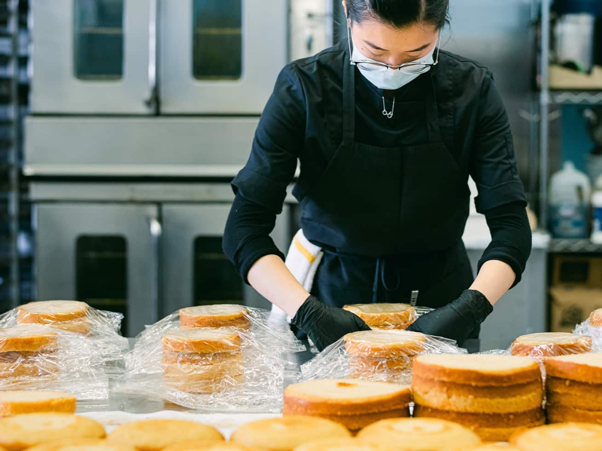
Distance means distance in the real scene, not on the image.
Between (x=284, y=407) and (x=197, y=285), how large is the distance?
204 cm

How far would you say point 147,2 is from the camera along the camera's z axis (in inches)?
116

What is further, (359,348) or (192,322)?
(192,322)

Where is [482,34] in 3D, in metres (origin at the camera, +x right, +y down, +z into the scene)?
(0.75, -0.79, 3.32)

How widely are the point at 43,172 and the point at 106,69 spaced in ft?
1.46

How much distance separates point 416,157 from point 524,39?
1853mm

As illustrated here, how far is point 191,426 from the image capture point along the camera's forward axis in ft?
3.12

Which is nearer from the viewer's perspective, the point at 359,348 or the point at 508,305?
the point at 359,348

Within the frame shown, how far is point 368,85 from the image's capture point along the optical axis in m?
1.75

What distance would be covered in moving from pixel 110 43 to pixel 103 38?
30 mm

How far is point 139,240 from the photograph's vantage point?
9.72 feet

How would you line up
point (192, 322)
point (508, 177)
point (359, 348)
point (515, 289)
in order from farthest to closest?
1. point (515, 289)
2. point (508, 177)
3. point (192, 322)
4. point (359, 348)

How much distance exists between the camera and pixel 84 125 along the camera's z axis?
9.66 feet

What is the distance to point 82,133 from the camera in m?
2.95

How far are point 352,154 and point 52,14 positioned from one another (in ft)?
5.55

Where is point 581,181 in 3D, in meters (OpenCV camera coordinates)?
(1.08, -0.17, 3.09)

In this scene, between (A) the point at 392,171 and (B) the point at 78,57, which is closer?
(A) the point at 392,171

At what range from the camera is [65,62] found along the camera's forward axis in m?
2.96

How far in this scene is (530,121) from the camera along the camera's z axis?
3.31m

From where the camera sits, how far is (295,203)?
9.58 ft

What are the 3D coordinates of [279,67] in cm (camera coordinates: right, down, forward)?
(-8, -57, 294)

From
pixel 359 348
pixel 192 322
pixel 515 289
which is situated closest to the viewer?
pixel 359 348

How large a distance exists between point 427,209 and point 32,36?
1.83 metres
